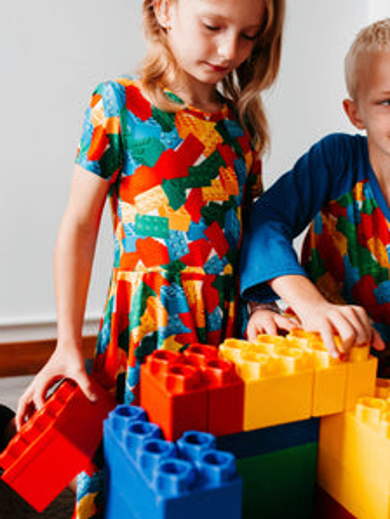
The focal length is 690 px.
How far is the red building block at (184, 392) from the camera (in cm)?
65.4
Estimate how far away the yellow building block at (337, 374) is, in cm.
71.7
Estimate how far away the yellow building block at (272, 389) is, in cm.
69.2
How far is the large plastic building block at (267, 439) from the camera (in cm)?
71.8
